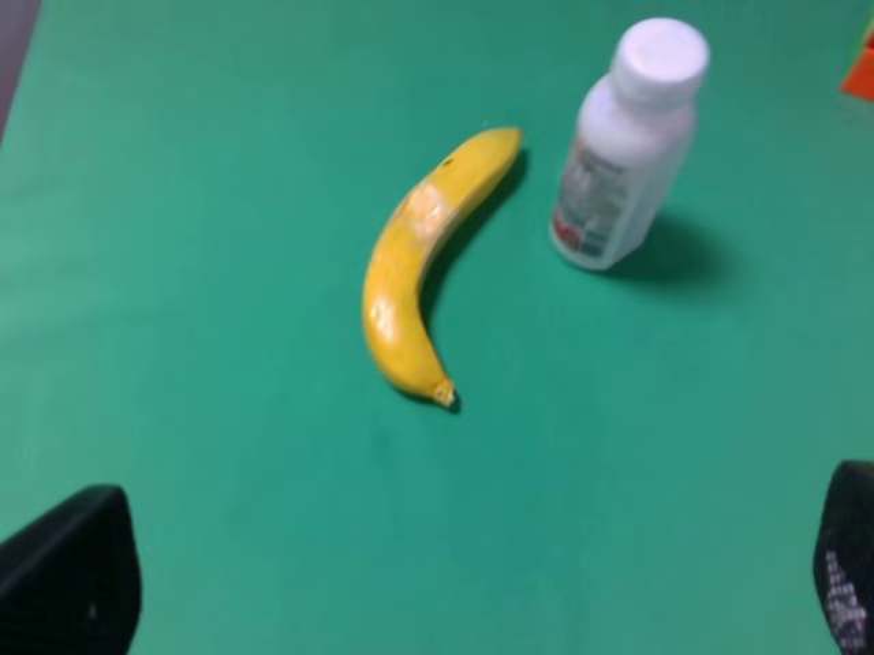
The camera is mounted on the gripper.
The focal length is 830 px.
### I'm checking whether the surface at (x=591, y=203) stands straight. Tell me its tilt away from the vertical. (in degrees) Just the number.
0

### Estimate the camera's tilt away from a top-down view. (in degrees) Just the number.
27

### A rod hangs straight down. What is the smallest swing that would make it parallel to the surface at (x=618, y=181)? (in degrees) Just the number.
3

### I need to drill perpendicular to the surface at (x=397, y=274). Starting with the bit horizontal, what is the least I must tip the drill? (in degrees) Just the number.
87

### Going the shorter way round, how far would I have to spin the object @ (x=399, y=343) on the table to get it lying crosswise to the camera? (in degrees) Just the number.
76

